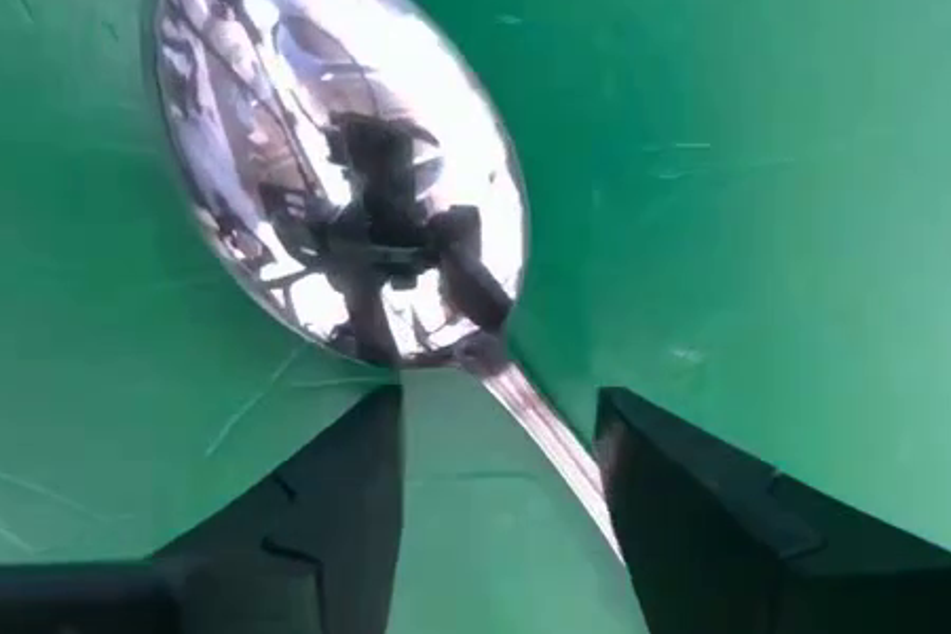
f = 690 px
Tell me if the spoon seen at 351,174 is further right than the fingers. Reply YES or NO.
NO
